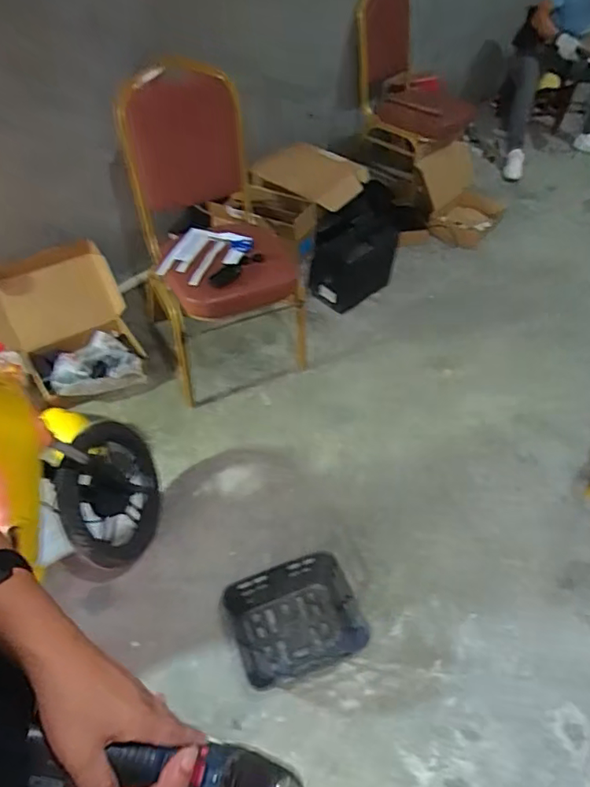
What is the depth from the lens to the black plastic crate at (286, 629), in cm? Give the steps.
Edges: (235, 644), (355, 595)
Real size across the view ≈ 32.0 cm
Size in pixels = √((355 - 235)² + (644 - 595)²) = 130 px
Focal length ≈ 540 px
Distance = focal length × real size / size in pixels = 540 × 32.0 / 130 = 132.9 cm
